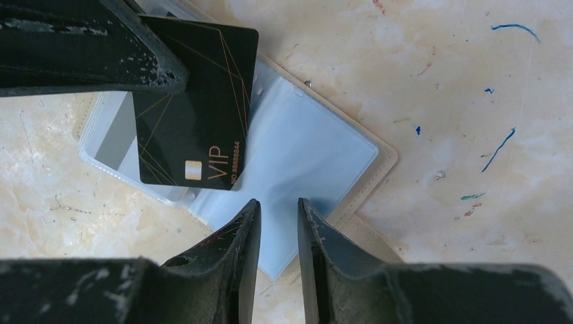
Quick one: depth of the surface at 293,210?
Roughly 161 mm
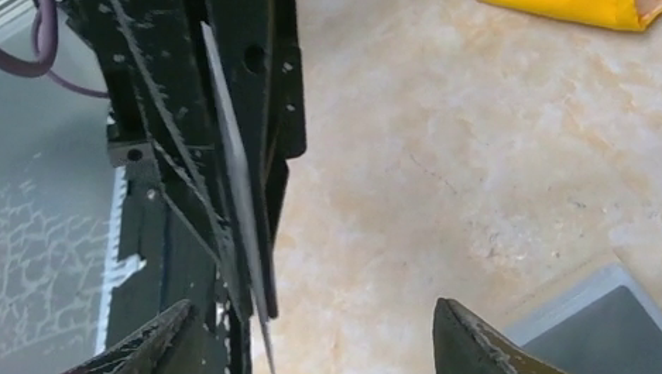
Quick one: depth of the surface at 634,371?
Roughly 284 mm
